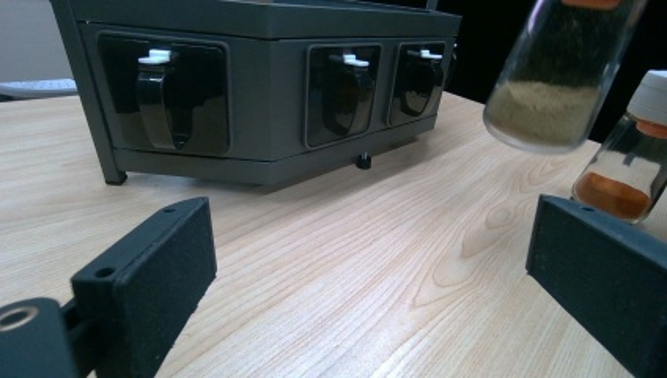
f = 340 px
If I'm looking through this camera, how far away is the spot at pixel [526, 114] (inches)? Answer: 8.5
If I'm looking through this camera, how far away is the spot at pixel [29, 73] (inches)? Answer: 46.1
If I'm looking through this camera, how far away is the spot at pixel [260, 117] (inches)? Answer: 9.9
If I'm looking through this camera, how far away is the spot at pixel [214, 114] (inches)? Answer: 9.7
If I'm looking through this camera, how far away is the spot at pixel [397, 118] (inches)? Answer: 14.4
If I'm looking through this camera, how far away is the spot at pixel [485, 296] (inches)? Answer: 8.9
